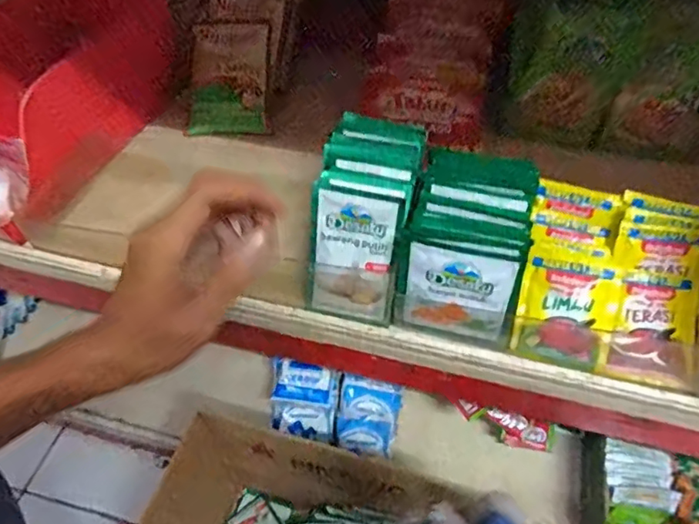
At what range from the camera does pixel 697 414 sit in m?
0.373

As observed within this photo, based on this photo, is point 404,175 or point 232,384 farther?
point 232,384

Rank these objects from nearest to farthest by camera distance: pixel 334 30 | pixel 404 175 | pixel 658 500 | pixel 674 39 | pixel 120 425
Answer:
pixel 404 175 → pixel 674 39 → pixel 334 30 → pixel 658 500 → pixel 120 425

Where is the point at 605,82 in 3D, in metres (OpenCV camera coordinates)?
(0.248, -0.173, 0.523)

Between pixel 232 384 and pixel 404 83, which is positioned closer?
pixel 404 83

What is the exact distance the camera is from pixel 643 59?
1.681 ft

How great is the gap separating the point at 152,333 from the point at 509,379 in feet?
0.809

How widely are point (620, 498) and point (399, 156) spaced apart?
0.526 metres

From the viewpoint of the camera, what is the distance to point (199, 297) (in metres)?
0.306

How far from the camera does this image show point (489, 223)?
38.0cm

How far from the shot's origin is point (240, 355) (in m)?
0.896

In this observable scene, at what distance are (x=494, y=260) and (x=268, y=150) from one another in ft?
0.998

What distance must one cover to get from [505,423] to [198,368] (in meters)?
0.479

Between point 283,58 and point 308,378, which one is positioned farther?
point 308,378

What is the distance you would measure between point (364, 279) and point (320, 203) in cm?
6.4

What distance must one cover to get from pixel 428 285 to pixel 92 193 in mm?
339

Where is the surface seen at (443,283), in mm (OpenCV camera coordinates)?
(63, 15, 365)

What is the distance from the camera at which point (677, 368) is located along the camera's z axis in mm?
385

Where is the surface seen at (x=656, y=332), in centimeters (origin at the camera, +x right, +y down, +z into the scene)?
(22.3, 5.1, 39.2)

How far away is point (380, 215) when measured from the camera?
0.371 metres

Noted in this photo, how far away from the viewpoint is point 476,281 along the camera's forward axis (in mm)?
355

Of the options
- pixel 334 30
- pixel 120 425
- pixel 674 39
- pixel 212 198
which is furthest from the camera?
pixel 120 425

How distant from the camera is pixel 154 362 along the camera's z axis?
32.5cm
